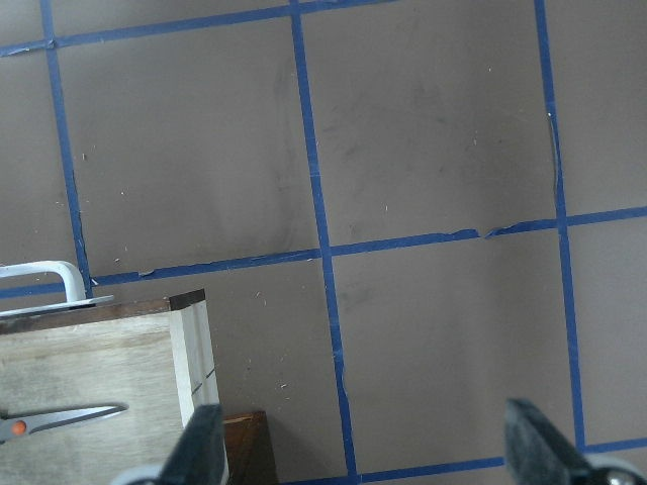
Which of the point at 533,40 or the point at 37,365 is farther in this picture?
the point at 533,40

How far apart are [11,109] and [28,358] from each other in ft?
0.85

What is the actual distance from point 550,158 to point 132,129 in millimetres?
413

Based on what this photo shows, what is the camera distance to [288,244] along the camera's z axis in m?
0.47

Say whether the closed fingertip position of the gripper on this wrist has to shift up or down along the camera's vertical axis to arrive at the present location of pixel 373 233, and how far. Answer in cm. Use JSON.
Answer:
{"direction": "up", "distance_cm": 6.8}

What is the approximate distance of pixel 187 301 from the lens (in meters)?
0.33

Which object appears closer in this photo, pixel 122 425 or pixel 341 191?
pixel 122 425

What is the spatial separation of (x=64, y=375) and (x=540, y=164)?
461 mm

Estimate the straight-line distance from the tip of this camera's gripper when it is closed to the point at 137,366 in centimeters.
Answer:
25.1

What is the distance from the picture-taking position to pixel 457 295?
0.47m

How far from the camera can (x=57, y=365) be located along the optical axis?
0.36 metres

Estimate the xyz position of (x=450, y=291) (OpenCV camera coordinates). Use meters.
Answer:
(0.126, 0.048, 0.473)

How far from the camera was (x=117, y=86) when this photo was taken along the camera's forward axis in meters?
0.46

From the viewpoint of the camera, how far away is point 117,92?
0.46m

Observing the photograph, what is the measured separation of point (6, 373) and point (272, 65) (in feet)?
1.15

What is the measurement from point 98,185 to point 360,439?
0.37 meters

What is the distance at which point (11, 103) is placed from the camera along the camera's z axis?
46.2 cm

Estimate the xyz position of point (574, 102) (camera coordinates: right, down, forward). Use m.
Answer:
(0.245, -0.139, 0.459)

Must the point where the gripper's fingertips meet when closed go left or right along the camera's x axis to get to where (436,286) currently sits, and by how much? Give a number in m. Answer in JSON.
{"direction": "right", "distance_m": 0.100}

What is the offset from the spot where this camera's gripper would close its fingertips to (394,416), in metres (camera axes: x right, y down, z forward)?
(0.060, 0.120, 0.322)

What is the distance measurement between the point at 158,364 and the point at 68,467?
106mm

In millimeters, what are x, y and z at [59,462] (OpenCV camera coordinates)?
(-203, 167, 357)

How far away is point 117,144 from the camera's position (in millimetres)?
465

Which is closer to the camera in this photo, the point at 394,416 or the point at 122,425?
the point at 122,425

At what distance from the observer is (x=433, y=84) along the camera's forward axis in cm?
45.9
